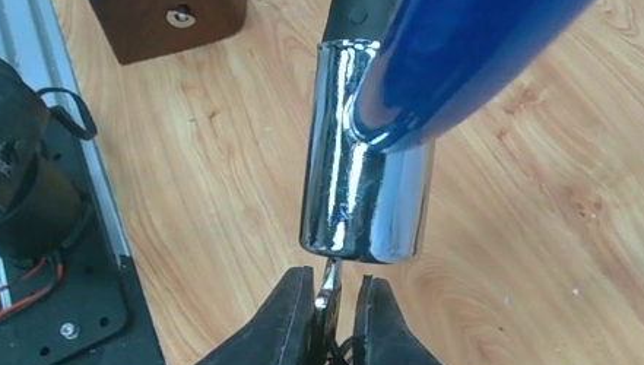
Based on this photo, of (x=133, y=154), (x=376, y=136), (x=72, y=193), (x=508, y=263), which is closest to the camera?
(x=376, y=136)

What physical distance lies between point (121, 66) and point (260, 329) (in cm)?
45.0

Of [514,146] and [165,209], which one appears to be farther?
[165,209]

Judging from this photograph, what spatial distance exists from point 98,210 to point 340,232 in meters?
0.371

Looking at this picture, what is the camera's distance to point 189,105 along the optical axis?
0.479m

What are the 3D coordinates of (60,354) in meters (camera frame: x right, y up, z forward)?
(-0.161, -0.106, 0.390)

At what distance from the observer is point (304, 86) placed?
467mm

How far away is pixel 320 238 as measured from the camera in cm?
10.7

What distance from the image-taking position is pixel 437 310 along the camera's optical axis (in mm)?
364

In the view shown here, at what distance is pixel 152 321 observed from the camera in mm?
397

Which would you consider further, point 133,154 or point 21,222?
point 133,154

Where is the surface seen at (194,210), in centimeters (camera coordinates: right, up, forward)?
(-8.6, -2.0, 43.2)

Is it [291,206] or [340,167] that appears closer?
[340,167]

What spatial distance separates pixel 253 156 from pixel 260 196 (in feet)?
0.109

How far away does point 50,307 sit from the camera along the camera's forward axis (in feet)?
1.337

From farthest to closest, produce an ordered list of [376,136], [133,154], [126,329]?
[133,154] → [126,329] → [376,136]

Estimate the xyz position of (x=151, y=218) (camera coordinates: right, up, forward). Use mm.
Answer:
(-116, -25, 435)

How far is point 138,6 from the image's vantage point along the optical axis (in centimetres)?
47.0

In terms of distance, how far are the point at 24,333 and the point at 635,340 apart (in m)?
0.370

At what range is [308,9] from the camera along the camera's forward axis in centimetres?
50.5

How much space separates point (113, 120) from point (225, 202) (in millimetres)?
125

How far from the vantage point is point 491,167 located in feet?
1.325

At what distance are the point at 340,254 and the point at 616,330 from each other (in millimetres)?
290
